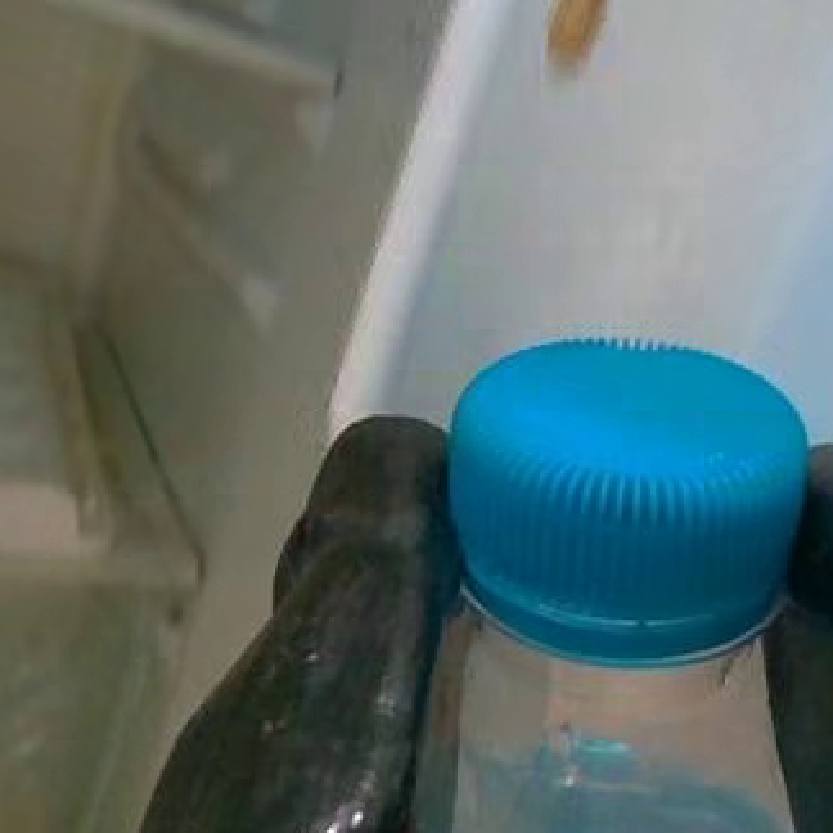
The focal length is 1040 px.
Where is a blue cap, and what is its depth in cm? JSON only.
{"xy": [623, 500], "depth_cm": 7.6}
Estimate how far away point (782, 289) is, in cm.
16.7
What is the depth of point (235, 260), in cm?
35.9
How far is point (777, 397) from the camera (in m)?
0.091
